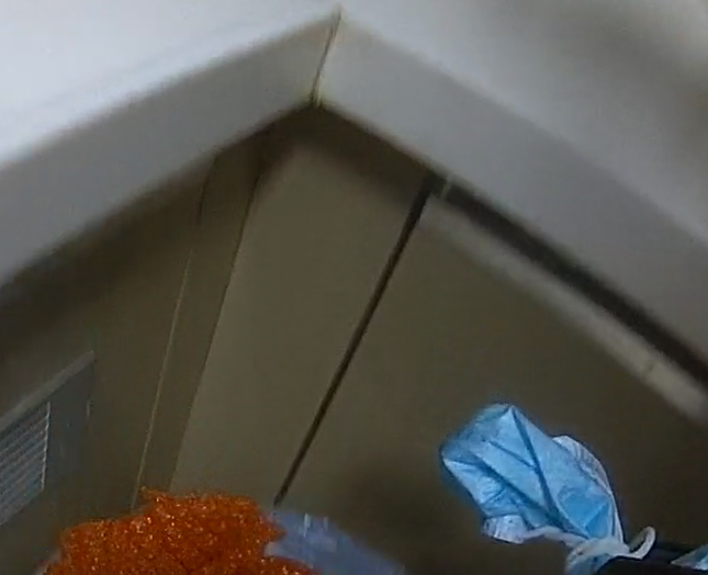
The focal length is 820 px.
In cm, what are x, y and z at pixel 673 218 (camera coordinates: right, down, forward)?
(10.5, -2.5, 25.5)

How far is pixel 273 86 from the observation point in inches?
10.62

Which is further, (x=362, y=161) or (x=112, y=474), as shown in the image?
(x=112, y=474)

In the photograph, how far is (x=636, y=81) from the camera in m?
0.34

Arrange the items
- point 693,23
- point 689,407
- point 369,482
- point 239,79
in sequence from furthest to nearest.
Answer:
point 693,23, point 369,482, point 689,407, point 239,79

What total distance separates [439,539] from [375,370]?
0.337 feet

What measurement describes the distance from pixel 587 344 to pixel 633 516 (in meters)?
0.09

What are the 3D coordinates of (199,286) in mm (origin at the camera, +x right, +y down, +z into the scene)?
(-71, -1, 372)

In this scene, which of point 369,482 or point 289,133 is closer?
point 289,133

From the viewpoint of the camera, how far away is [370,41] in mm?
281

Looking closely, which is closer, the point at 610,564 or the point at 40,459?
the point at 610,564

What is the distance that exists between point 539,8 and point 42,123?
27.0 cm

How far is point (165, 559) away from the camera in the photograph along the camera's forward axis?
0.15 m

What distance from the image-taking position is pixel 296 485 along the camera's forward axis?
1.484ft

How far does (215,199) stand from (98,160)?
134 mm

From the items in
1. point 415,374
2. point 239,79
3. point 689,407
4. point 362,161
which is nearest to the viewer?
point 239,79

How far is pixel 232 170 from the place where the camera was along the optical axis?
1.096 feet

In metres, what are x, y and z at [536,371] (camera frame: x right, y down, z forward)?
(0.077, 0.033, 0.338)

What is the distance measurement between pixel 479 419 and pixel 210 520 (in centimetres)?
10.4

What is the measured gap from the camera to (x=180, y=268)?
0.34 meters

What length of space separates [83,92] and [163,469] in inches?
13.04

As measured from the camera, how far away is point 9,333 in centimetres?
24.7

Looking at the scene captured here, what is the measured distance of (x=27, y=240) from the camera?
0.19 m
